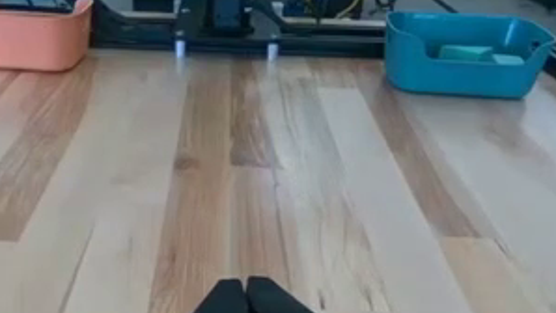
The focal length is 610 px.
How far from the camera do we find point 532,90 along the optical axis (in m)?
0.693

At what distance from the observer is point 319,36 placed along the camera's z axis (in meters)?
0.770

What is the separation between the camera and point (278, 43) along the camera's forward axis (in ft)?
2.417

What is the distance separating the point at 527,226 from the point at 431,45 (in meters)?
0.329

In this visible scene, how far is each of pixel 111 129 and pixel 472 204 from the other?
0.969 feet

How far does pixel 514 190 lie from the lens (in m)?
0.477

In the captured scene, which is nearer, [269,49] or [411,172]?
[411,172]

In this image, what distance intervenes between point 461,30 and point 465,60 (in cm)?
4.1

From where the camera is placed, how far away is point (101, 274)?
1.097 ft

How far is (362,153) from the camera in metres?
0.515

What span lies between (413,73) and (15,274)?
0.455 meters

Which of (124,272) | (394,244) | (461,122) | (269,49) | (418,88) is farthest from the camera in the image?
(269,49)

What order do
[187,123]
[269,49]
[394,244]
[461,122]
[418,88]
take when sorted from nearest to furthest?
1. [394,244]
2. [187,123]
3. [461,122]
4. [418,88]
5. [269,49]

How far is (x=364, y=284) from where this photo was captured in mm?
356

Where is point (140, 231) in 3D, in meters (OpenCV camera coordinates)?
(-0.089, 0.049, 0.378)

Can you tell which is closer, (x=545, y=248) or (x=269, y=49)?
(x=545, y=248)

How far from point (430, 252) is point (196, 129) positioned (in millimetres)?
232

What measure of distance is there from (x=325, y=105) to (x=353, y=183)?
15.5 centimetres

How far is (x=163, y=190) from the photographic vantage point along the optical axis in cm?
42.7

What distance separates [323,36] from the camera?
2.530 feet

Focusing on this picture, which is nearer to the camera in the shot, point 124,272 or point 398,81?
point 124,272

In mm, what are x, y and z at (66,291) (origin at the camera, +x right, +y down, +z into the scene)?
(-118, 75, 317)

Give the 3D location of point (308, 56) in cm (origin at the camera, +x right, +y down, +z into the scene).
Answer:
(3.3, -11.8, 74.6)
